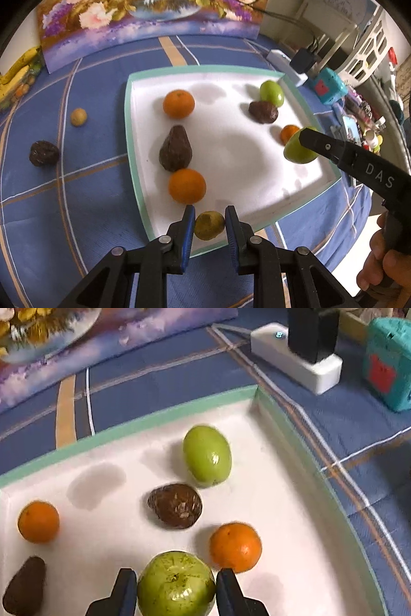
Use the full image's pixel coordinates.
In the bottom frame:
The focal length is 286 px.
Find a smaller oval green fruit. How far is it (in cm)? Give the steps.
Pixel: (207, 456)
Endpoints: (202, 424), (212, 486)
Apparent span = sqrt((212 - 202)^2 + (486 - 424)^2) = 63 px
Actual span: about 4.9 cm
Distance from the camera = focal length * actual span / apparent span = 286 * 4.9 / 63 = 22.2 cm
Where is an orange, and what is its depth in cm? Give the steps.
Pixel: (235, 547)
Endpoints: (209, 547), (262, 547)
Apparent span = 262 - 209 = 53 px
Actual span: about 3.4 cm
Distance from the camera = focal length * actual span / apparent span = 286 * 3.4 / 53 = 18.3 cm
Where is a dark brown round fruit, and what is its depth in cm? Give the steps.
Pixel: (175, 506)
Endpoints: (154, 516), (200, 496)
Apparent span = sqrt((200 - 154)^2 + (516 - 496)^2) = 50 px
Actual span: about 3.7 cm
Distance from the camera = focal length * actual span / apparent span = 286 * 3.7 / 50 = 21.2 cm
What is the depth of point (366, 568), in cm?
14.6
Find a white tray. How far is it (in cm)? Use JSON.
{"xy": [314, 481], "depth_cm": 19.4}
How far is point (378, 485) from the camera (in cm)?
19.6
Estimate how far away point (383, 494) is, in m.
0.192
